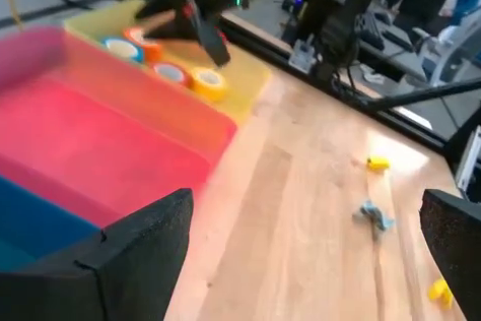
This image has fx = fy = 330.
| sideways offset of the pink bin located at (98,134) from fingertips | 21 cm left |
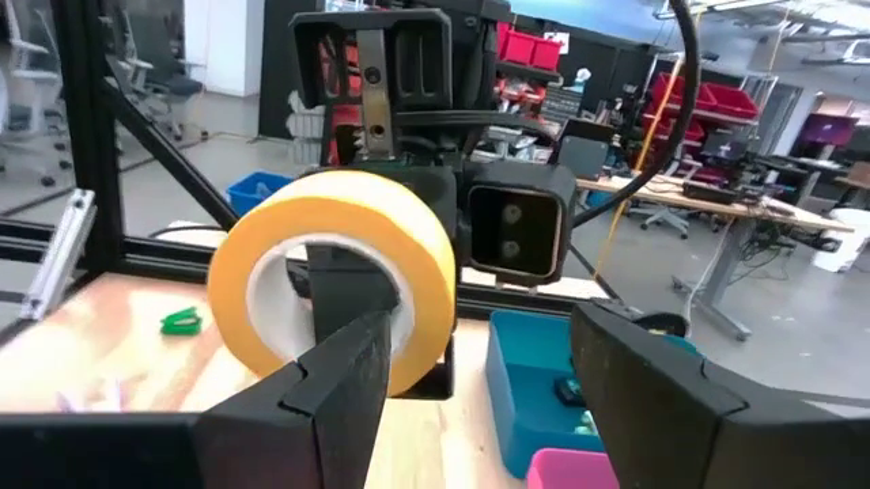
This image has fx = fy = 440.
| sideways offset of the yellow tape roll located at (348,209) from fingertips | 3 cm left |
